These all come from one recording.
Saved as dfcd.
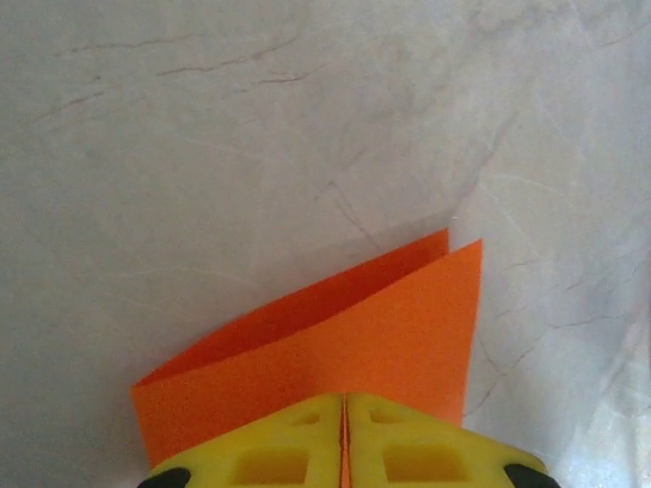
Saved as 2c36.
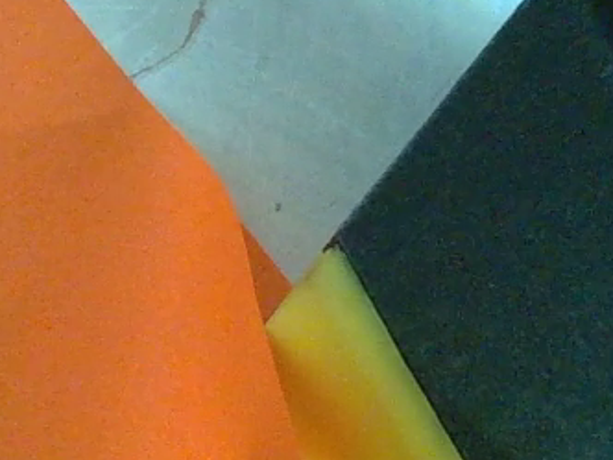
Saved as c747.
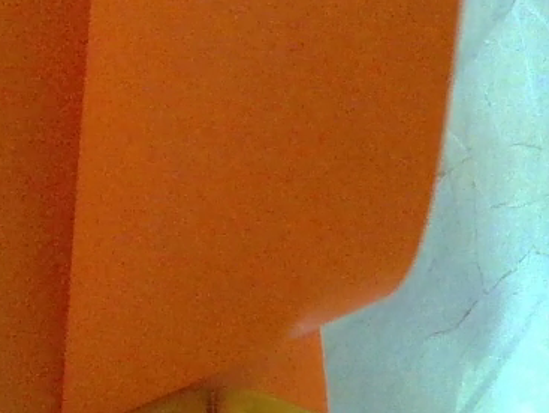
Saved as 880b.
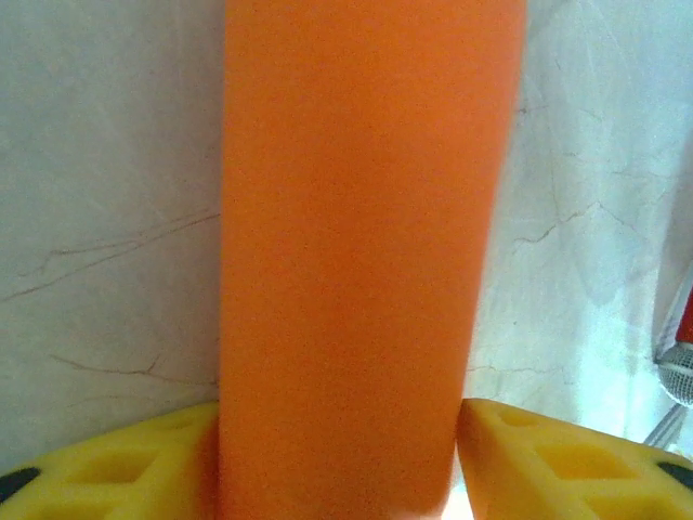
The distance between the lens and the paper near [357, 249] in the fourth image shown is 68 mm.
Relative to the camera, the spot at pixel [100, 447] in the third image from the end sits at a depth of 120 mm.
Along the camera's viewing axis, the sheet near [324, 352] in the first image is 112 mm out.
